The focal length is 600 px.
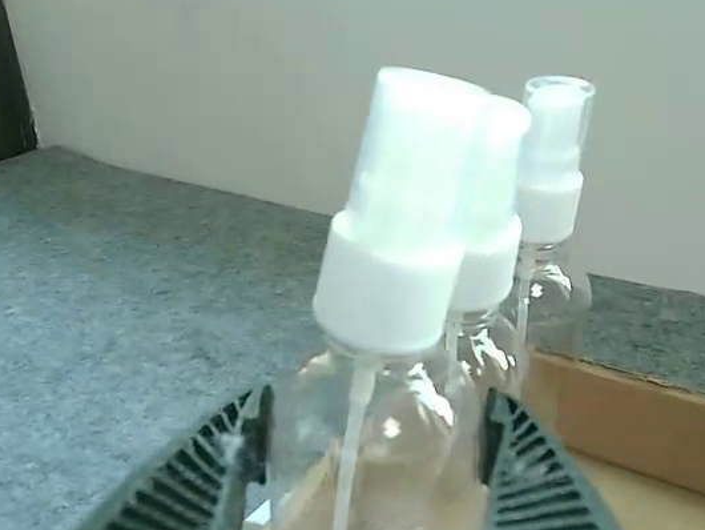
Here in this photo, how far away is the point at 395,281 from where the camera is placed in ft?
0.296

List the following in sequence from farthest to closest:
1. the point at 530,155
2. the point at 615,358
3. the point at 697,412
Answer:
1. the point at 615,358
2. the point at 697,412
3. the point at 530,155

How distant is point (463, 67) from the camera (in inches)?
14.66

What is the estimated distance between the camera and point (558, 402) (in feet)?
0.758

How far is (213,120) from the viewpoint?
49.8 centimetres

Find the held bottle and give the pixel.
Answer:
[394,480]

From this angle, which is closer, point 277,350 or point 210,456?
point 210,456

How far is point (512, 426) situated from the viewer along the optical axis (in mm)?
106

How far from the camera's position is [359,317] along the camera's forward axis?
0.304 feet

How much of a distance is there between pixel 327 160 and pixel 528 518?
387mm

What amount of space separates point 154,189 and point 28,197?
0.103 metres

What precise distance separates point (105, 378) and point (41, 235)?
0.205 meters

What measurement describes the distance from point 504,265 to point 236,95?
39.2 centimetres

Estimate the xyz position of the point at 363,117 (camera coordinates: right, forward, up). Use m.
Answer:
(0.008, 0.425, 0.103)

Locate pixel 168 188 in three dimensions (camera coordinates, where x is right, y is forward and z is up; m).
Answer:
(-0.160, 0.521, 0.066)

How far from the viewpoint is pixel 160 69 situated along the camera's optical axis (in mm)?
508

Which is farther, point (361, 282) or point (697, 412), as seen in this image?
point (697, 412)

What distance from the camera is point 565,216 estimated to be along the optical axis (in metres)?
0.167
